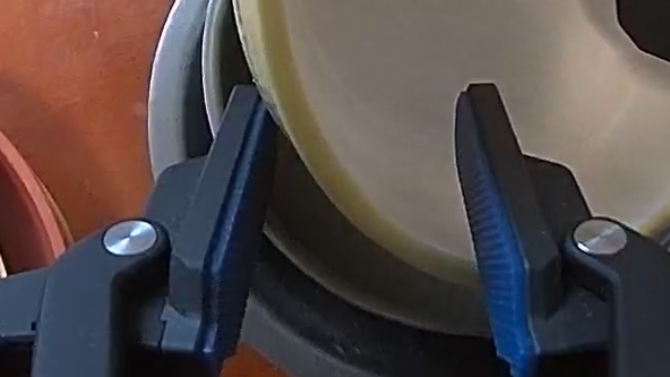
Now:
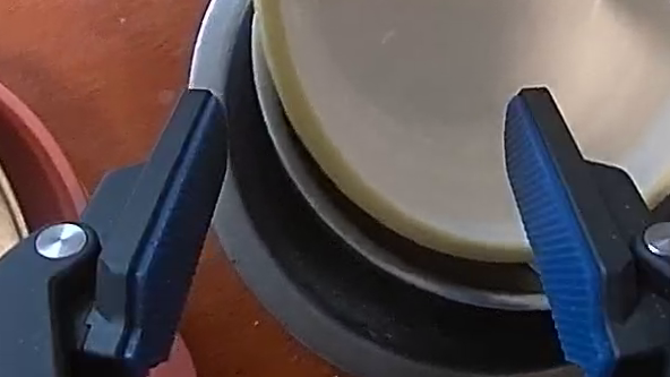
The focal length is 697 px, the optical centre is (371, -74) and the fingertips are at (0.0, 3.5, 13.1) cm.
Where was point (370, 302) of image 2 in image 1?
[341, 317]
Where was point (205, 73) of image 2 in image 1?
[165, 86]
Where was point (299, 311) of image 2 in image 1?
[262, 327]
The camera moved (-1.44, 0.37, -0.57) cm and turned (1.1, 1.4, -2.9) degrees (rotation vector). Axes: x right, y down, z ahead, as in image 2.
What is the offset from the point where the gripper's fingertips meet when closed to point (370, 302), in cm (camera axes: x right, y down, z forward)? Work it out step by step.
In image 1: (341, 317)
Lens distortion: too large to triangulate
Depth ≈ 13.0 cm
Right of the camera ≈ 0.0 cm
Down from the camera ≈ 7.8 cm
Offset = (right, down, depth) − fingertips = (0.0, 7.8, 13.0) − (0.0, 3.5, 13.1) = (0.0, 4.3, -0.1) cm
Between the fingers? no
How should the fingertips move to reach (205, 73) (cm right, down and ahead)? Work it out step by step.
In image 1: (165, 86)
Lens distortion: small
Without the rotation = (165, 86) rotated by (-1.1, -1.4, 2.9) degrees = (137, 90)
Parallax in x = 137 − 205 = -68 px
Pixels from centre = 137 − 371 = -234 px
Depth = (focal length × move right − pixels from centre × move ahead) ÷ parallax = (697 × (-1.44) − (-234) × (-0.57)) ÷ (-68) = (-1003.68 − 133.38) ÷ (-68) = -1137.06 ÷ (-68) = 16.7 cm
Right of the camera ≈ -4.1 cm
Down from the camera ≈ 3.6 cm
Offset = (right, down, depth) − fingertips = (-4.1, 3.6, 16.7) − (0.0, 3.5, 13.1) = (-4.1, 0.1, 3.6) cm
Between the fingers? no
